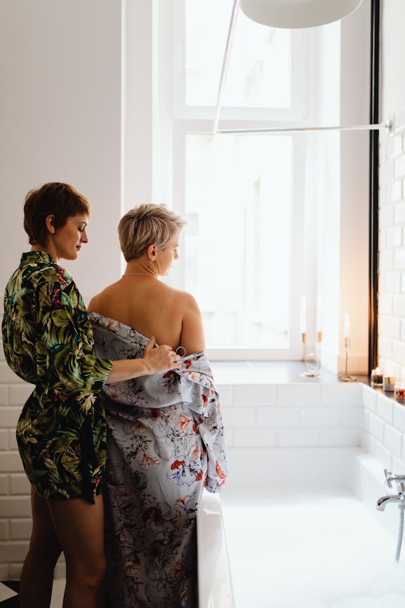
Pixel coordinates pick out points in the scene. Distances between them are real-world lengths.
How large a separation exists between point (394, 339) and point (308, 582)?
1.11m

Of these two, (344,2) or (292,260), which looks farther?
(292,260)

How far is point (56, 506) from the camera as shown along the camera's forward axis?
1.47 meters

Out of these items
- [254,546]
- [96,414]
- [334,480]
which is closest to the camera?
[96,414]

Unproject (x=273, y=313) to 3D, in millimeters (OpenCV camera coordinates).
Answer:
(439, 57, 3248)

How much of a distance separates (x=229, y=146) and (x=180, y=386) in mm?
2035

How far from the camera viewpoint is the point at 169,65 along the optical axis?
3.11 m

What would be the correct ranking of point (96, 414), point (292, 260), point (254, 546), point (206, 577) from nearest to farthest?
point (206, 577), point (96, 414), point (254, 546), point (292, 260)

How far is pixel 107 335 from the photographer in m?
1.66

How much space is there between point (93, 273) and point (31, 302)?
99 centimetres

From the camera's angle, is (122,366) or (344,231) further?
(344,231)

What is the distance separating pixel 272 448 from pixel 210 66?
223cm

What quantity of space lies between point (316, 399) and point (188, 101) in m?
1.90

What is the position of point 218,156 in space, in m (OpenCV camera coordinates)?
(0.10, -0.90, 3.22)

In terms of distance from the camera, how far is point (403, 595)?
170cm

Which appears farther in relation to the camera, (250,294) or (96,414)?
(250,294)

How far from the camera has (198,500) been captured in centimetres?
167

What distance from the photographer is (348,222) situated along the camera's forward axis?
109 inches

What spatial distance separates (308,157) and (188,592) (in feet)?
8.11

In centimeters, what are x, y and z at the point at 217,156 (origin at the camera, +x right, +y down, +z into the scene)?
(9, -90, 322)

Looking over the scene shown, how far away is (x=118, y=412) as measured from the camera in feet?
5.49

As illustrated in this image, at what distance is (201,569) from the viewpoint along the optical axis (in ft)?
4.45

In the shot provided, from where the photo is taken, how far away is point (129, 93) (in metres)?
2.74
